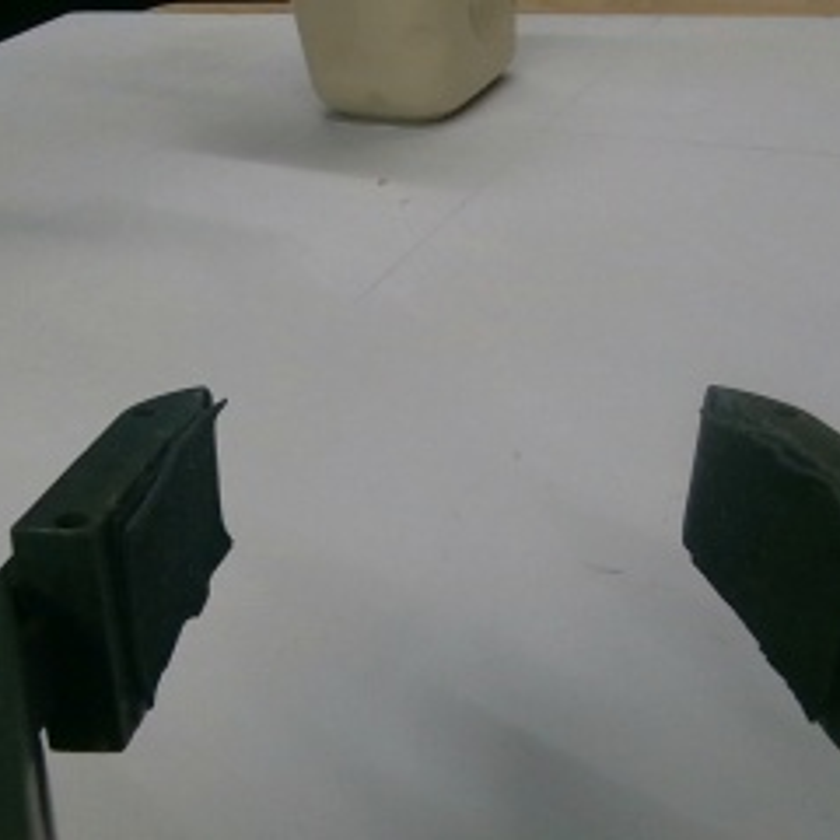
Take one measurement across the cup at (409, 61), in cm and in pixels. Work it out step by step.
Actual size ≈ 9.2 cm
Opposite edges: (306, 61), (509, 61)
Size in the image = 509 - 306 = 203 px
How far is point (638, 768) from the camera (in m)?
0.125
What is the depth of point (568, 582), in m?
0.153
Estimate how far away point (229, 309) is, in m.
0.250
